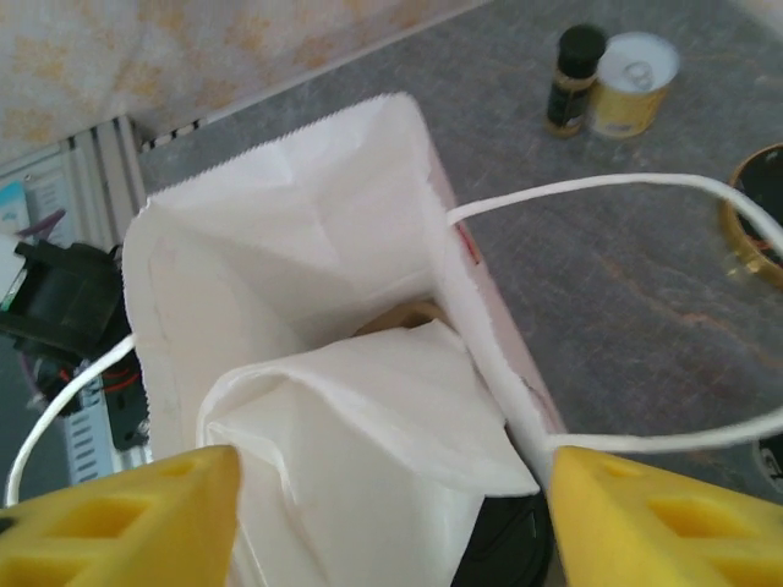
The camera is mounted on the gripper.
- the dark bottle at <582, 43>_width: 3.4 centimeters.
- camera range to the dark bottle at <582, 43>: 40.7 centimeters.
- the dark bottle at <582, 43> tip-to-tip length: 10.4 centimeters.
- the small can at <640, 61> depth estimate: 44.5 centimeters.
